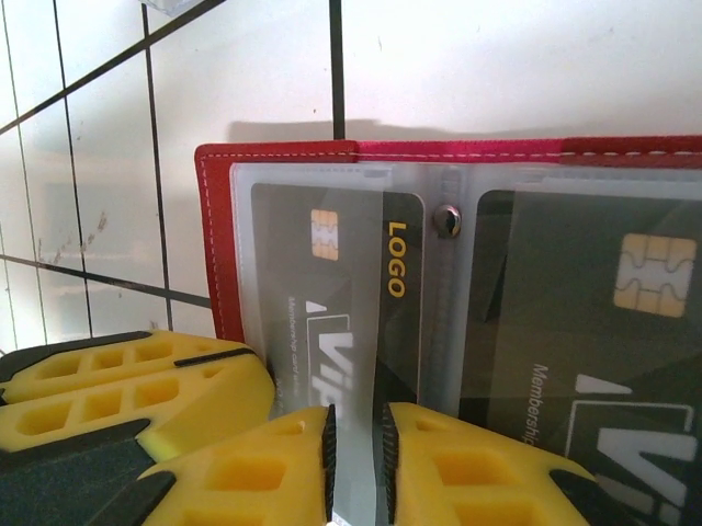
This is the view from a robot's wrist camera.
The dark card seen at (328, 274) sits 10 cm from the camera.
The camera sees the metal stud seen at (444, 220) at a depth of 8 cm.
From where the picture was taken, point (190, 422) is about 10 cm away.
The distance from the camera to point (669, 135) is 6 cm.
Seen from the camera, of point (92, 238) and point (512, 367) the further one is point (92, 238).
